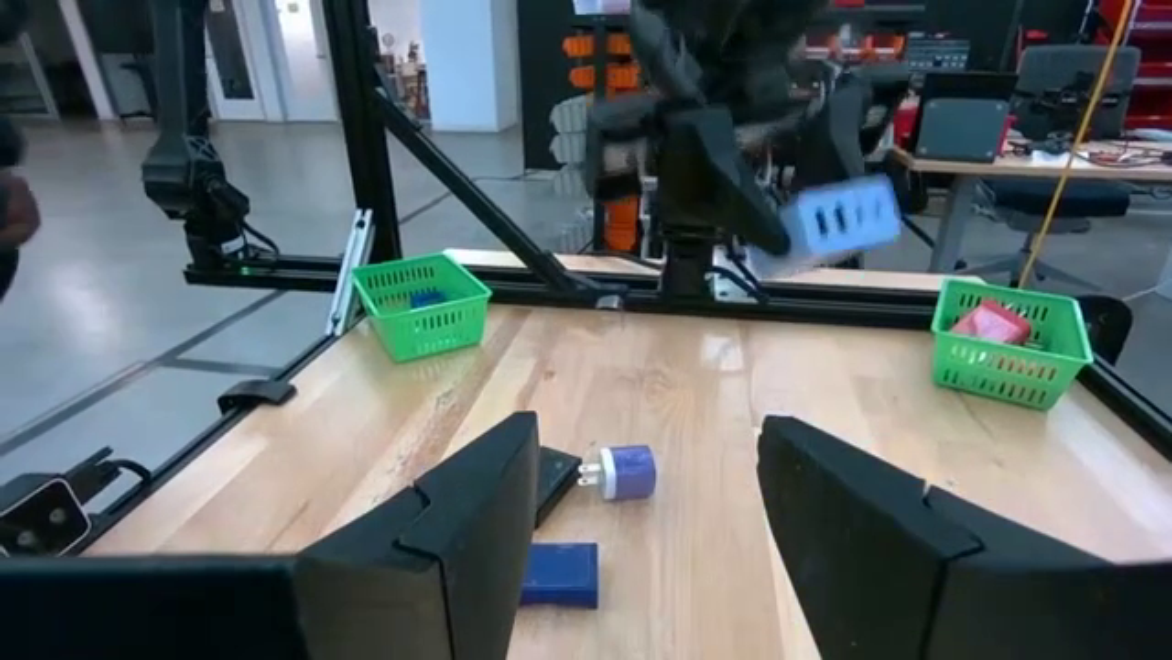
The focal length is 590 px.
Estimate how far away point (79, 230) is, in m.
3.703
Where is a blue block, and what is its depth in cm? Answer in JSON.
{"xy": [559, 583], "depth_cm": 32.0}
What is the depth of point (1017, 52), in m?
4.112
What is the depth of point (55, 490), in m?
0.348
